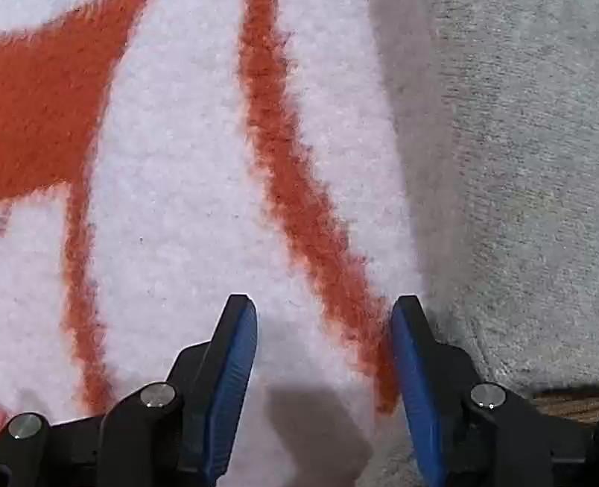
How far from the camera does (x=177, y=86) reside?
0.521ft

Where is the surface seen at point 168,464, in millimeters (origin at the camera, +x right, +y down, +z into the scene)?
(-23, 39, 71)

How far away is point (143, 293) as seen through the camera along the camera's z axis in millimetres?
150

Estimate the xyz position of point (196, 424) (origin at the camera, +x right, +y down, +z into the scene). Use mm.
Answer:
(-19, 33, 77)

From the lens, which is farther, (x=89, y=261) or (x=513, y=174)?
(x=89, y=261)

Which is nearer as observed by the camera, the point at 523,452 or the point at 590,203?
the point at 523,452

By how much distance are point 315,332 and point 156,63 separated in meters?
0.117

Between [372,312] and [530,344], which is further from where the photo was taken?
[372,312]

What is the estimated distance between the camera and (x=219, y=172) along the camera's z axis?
0.494ft

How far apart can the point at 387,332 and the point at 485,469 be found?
2.56 inches

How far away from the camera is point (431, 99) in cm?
13.6

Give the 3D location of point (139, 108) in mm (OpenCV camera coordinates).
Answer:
(-61, -50, 162)

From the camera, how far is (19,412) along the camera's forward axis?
0.484 feet

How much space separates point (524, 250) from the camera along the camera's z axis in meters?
0.103

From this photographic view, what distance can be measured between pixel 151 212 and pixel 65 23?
0.379 ft

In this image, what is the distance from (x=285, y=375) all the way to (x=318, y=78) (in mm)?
96

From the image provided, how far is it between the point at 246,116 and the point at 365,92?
0.041m

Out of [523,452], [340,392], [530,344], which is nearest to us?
[523,452]

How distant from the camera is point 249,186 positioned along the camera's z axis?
0.147m

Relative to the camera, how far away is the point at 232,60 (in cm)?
15.5

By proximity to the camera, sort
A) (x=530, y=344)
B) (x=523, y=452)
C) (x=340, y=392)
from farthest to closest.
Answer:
(x=340, y=392)
(x=530, y=344)
(x=523, y=452)

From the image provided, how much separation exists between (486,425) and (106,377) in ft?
0.406

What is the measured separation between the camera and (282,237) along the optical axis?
14.2 centimetres
